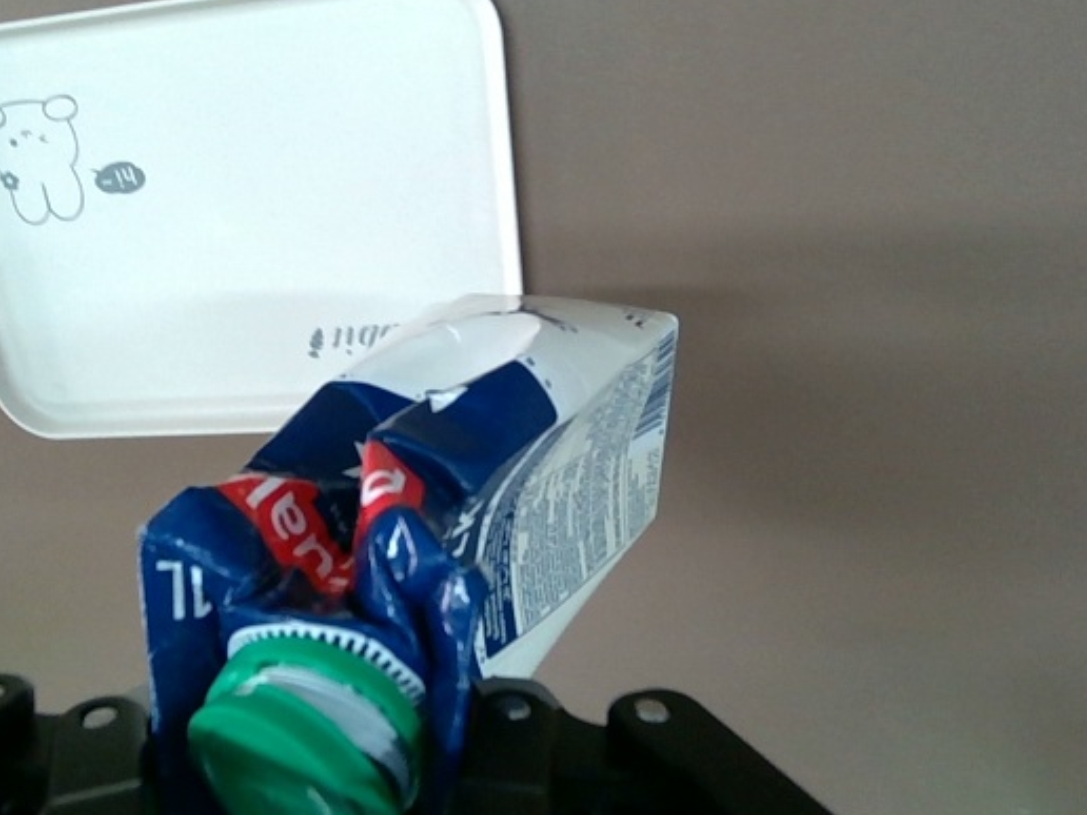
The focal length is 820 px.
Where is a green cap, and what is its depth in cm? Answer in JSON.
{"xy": [306, 738], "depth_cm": 9.6}
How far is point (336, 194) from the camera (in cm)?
40.5
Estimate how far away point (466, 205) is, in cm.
39.5
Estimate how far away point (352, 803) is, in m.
0.095
